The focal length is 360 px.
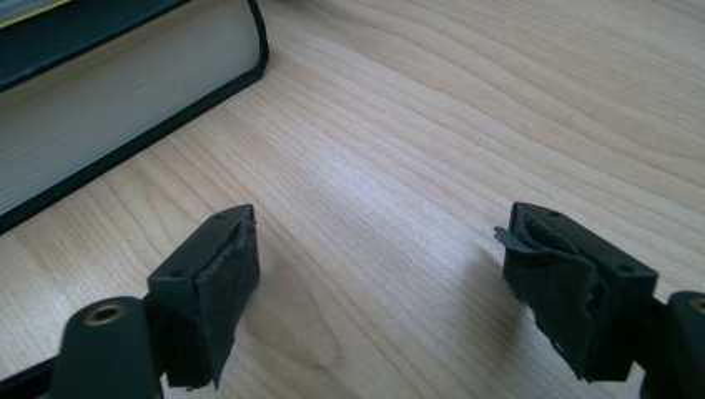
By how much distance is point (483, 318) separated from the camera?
9.8 centimetres

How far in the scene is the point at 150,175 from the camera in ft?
0.395

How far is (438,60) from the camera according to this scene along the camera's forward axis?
14.9 cm

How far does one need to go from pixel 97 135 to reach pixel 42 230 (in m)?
0.033

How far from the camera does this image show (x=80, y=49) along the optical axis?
94 mm

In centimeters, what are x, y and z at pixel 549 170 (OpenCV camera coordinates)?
(6.7, -1.0, 12.2)

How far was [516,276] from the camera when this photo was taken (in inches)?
3.37

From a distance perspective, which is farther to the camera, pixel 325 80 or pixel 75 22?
pixel 325 80

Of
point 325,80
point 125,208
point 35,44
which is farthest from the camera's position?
point 325,80

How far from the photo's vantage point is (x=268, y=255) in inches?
4.20

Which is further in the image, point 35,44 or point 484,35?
point 484,35

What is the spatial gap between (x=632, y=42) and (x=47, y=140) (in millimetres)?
223

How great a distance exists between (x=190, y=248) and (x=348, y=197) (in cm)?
5.9

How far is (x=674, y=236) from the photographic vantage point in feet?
0.360

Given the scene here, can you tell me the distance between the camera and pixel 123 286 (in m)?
0.102

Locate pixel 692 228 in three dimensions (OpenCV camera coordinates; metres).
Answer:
(0.105, 0.009, 0.111)

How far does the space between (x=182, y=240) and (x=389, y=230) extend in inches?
2.46

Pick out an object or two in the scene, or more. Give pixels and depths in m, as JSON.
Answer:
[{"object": "dark book", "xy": [100, 107], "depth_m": 0.110}]
